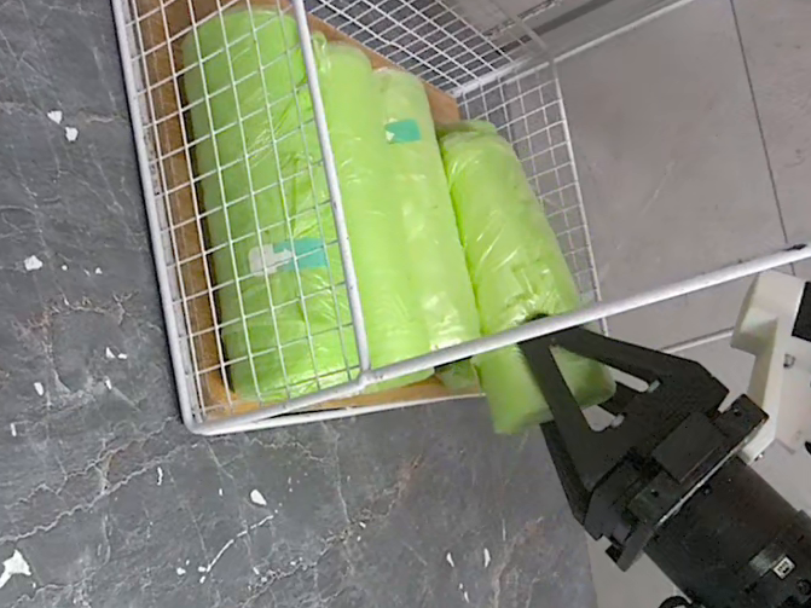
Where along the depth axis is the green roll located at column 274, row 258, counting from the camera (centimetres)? Estimated at 28.9 cm.
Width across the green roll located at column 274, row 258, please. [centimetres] That'd be about 4.6 cm.
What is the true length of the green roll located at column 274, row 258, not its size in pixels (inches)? About 5.2 in, I think.
